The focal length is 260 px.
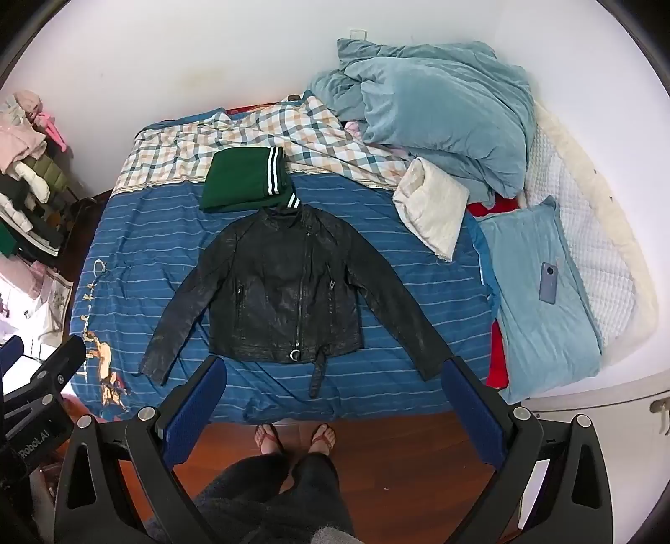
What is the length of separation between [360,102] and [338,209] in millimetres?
472

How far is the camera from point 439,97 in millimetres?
641

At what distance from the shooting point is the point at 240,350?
0.606 metres

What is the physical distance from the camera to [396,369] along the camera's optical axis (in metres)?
0.621

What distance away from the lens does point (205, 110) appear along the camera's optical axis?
1048 millimetres

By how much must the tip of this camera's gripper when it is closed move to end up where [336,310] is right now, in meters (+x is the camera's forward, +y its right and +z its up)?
(0.545, -0.005, -0.044)

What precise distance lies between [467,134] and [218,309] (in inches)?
36.69

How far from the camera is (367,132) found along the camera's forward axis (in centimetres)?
84.7

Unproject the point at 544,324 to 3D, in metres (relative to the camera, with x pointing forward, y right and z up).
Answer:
(0.624, 0.660, -0.145)

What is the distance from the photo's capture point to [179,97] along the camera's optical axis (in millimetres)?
921

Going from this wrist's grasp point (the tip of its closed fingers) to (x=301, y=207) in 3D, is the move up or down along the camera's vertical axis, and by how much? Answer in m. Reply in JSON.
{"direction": "up", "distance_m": 0.267}

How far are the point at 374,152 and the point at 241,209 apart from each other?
517 millimetres

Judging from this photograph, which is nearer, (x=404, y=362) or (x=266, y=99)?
(x=404, y=362)

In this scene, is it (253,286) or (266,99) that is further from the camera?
(266,99)

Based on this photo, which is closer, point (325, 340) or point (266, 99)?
point (325, 340)

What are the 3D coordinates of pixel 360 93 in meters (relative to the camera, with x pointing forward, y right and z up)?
(0.839, 0.091, 0.740)

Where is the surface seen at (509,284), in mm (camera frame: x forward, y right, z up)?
(704, 554, -17)

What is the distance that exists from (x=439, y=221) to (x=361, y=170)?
0.331 m

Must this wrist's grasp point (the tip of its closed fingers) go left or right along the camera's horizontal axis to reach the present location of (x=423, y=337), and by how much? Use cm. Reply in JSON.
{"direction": "right", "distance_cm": 22.6}

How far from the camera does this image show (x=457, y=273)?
745mm

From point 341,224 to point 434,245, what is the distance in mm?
294

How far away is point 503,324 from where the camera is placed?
0.669 m

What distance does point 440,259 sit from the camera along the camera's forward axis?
76.9 cm

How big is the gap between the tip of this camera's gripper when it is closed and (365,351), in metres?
0.531

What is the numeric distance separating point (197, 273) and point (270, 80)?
1.018 metres
